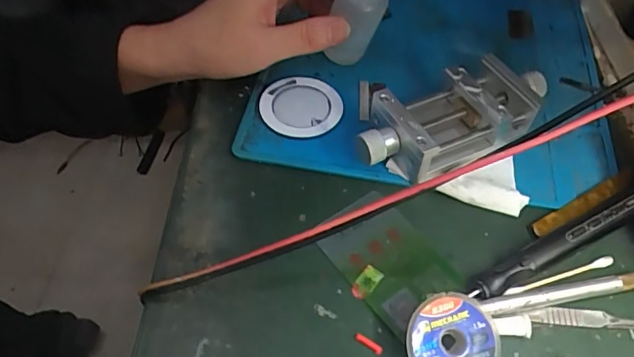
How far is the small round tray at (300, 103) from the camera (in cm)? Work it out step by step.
Edges: (258, 107), (343, 107)
True span ≈ 5.9 cm
Span in the image = 343 - 258 = 85 px
Focal length ≈ 480 px
Distance from the camera = focal length · true span / span in the image = 480 · 5.9 / 85 = 33.3 cm
